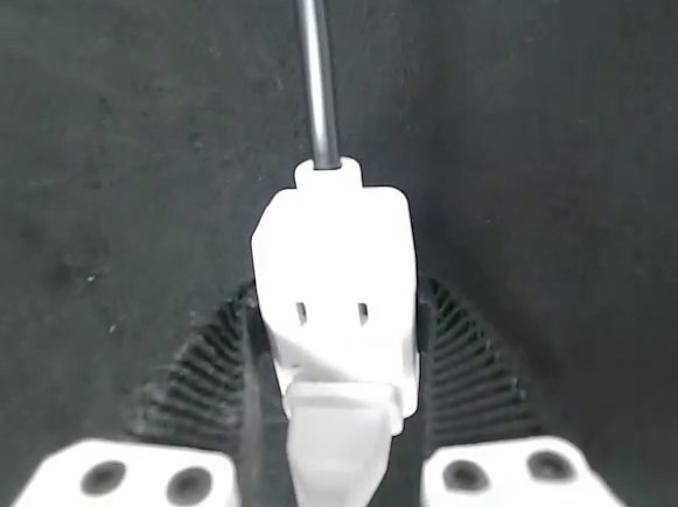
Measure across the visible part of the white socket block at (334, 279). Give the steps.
Actual size: about 4.3 cm
Edges: (332, 170), (337, 381)
Size in the image = sqrt((337 - 332)^2 + (381 - 170)^2) = 211 px
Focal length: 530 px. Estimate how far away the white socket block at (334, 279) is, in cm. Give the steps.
Distance = focal length * actual size / size in the image = 530 * 4.3 / 211 = 10.8 cm
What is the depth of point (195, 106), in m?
0.128
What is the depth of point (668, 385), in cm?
14.9
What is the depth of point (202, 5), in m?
0.125
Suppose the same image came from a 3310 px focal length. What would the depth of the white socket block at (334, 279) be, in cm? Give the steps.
Distance = focal length * actual size / size in the image = 3310 * 4.3 / 211 = 67.5 cm
